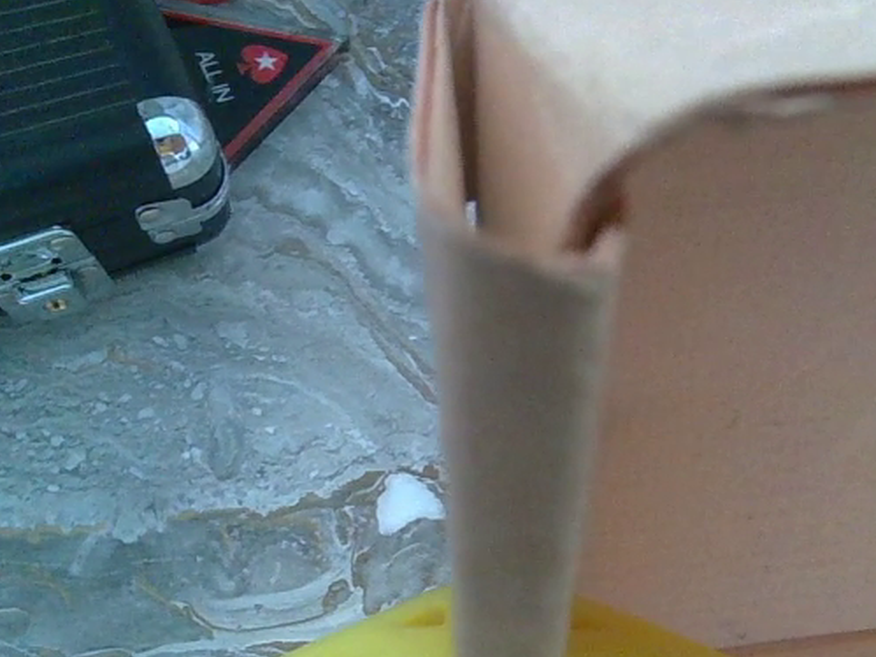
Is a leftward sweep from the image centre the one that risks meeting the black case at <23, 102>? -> yes
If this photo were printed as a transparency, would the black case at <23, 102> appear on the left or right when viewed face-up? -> left
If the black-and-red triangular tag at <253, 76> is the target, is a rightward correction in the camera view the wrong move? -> yes
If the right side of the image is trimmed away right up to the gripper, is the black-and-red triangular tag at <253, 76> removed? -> no
